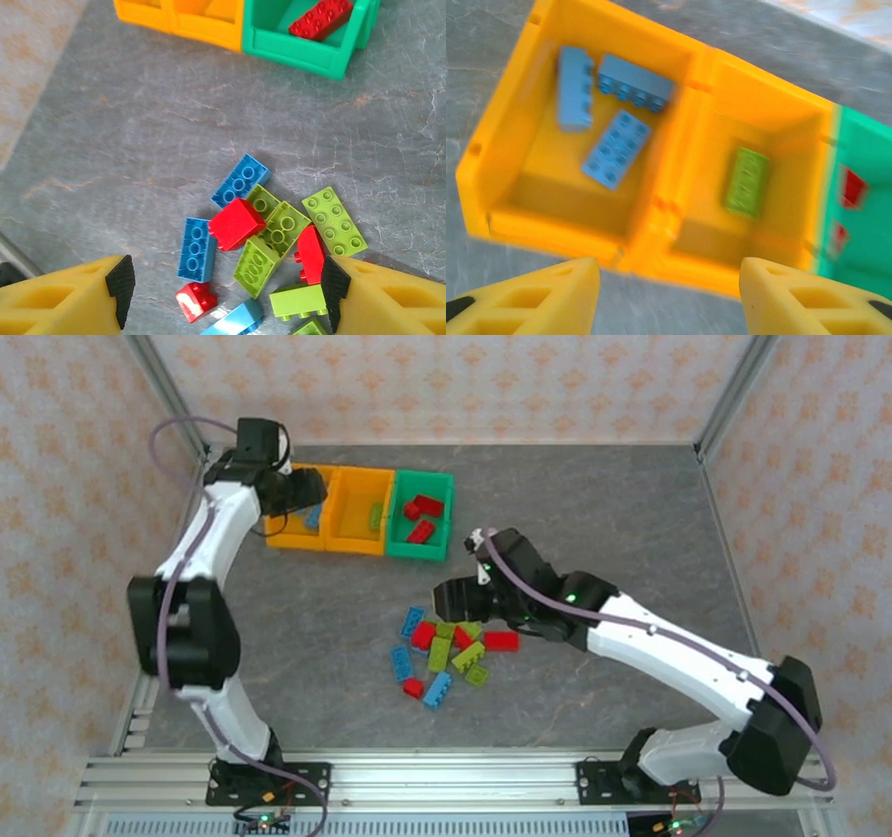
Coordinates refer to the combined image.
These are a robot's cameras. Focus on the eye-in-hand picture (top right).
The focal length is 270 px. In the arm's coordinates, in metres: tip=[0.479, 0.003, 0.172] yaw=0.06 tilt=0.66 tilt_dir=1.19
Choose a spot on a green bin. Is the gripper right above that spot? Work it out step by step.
Green bin: pixel (863, 160)
Where the gripper would land: (619, 235)
Offset right in the image ≈ 0.249 m
Offset up in the image ≈ 0.066 m
Image right, in the arm's axes = (cos(yaw), sin(yaw)) = (cos(0.06), sin(0.06)) = (0.998, 0.060)
Image up, in the arm's axes = (-sin(yaw), cos(yaw)) = (-0.060, 0.998)
Move = offset right × image right + offset up × image up = 0.249 × (0.998, 0.060) + 0.066 × (-0.060, 0.998) = (0.245, 0.081) m
Goal = tip + move = (0.479, 0.003) + (0.245, 0.081) = (0.724, 0.084) m
Length of the move = √(0.245² + 0.081²) = 0.258 m
Lined up (within 0.02 m)? 0.258 ≥ 0.02, so no
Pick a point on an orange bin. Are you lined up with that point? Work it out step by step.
Orange bin: pixel (505, 146)
Where the gripper would land: (619, 235)
Offset right in the image ≈ -0.079 m
Offset up in the image ≈ 0.063 m
Image right, in the arm's axes = (cos(yaw), sin(yaw)) = (cos(0.06), sin(0.06)) = (0.998, 0.060)
Image up, in the arm's axes = (-sin(yaw), cos(yaw)) = (-0.060, 0.998)
Move = offset right × image right + offset up × image up = -0.079 × (0.998, 0.060) + 0.063 × (-0.060, 0.998) = (-0.083, 0.058) m
Goal = tip + move = (0.479, 0.003) + (-0.083, 0.058) = (0.396, 0.061) m
Length of the move = √((-0.083)² + 0.058²) = 0.101 m
Lined up (within 0.02 m)? 0.101 ≥ 0.02, so no
